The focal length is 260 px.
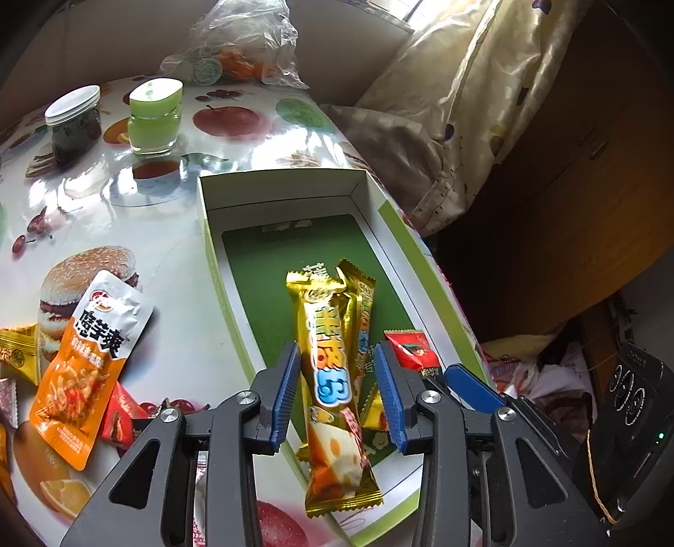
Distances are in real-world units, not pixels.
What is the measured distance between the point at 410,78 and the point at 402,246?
54.2 centimetres

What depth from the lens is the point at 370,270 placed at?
0.688 ft

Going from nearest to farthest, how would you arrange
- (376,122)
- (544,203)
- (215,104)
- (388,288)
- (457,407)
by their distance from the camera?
1. (457,407)
2. (388,288)
3. (215,104)
4. (376,122)
5. (544,203)

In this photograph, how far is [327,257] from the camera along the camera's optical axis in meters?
0.198

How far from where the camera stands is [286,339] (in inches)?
6.17

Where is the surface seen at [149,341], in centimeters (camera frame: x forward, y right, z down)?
(12.1, -10.9, 3.4)

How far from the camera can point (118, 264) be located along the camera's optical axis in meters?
0.129

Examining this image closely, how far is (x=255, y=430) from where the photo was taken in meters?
0.067

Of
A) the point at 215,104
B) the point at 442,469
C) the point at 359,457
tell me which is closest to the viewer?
the point at 442,469

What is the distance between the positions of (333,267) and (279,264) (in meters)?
0.041

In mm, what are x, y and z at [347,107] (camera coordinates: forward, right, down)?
(510, 30, -413)

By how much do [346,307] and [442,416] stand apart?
92mm

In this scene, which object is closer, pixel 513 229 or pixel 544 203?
pixel 544 203

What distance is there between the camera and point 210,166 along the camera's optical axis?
7.82 inches

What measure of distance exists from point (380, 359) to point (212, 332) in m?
0.099

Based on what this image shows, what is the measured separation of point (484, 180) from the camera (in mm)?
505

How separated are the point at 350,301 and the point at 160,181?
0.184m

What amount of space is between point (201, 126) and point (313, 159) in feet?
0.443

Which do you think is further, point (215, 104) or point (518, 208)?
point (518, 208)

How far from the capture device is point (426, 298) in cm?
20.0

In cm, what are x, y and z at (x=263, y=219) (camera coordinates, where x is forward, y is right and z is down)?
(18.9, -5.5, -4.8)

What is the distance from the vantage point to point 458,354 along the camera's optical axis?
18.2 cm

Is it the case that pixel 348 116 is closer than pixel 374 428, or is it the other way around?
pixel 374 428
